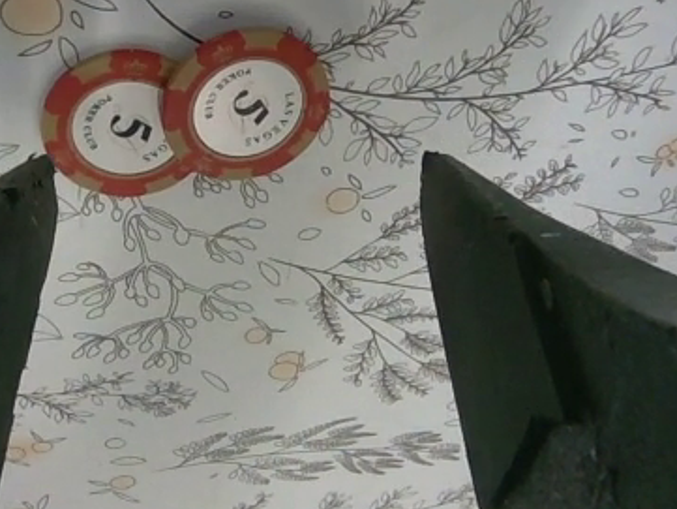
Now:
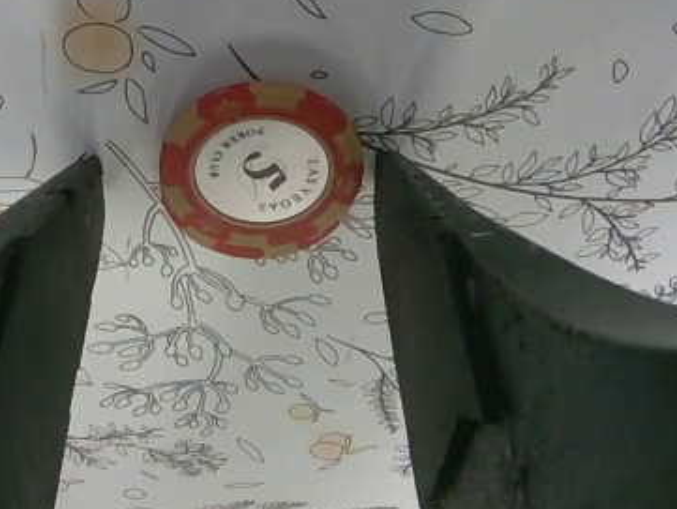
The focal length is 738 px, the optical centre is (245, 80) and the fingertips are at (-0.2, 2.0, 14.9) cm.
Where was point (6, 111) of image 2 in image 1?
out of view
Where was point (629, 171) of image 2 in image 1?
[497, 70]
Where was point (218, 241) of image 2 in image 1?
[157, 181]
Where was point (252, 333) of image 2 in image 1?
[201, 264]
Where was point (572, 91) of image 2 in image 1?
[438, 4]
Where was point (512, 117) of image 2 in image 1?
[393, 33]
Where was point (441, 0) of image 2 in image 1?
out of view
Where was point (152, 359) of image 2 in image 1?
[115, 304]
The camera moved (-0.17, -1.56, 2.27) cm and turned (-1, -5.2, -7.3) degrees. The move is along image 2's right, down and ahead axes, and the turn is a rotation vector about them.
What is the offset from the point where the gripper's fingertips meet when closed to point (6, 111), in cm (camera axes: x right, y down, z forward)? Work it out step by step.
Same point in image 1: out of view, so can't triangulate
Depth by eye ≈ 14.2 cm
Right of the camera = (x - centre x) · depth / focal length = (6 - 245) · 14.2 / 738 = -4.6 cm
Down from the camera = (y - centre y) · depth / focal length = (111 - 80) · 14.2 / 738 = 0.6 cm
Offset = (right, down, depth) - fingertips = (-4.6, 0.6, 14.2) - (-0.2, 2.0, 14.9) = (-4.4, -1.4, -0.7) cm
Is that point where the fingertips would close? maybe
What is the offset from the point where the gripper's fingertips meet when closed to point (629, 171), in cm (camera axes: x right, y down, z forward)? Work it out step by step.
Same point in image 1: (497, 70)
Lens distortion: small
Without the rotation = (497, 70) rotated by (1, 5.2, 7.3) degrees = (574, 94)
Disparity in y = 94 - 171 = -77 px
Pixels from centre = 94 - 80 = 14 px
Depth = (focal length · move down - pixels from centre · move ahead) / disparity = (738 · (-1.56) - 14 · 2.27) / (-77) = (-1151.28 - 31.78) / (-77) = -1183.06 / (-77) = 15.4 cm
Right of the camera = (x - centre x) · depth / focal length = (629 - 245) · 15.4 / 738 = 8.0 cm
Down from the camera = (y - centre y) · depth / focal length = (171 - 80) · 15.4 / 738 = 1.9 cm
Offset = (right, down, depth) - fingertips = (8.0, 1.9, 15.4) - (-0.2, 2.0, 14.9) = (8.2, -0.1, 0.5) cm
Is that point where the fingertips would close? no
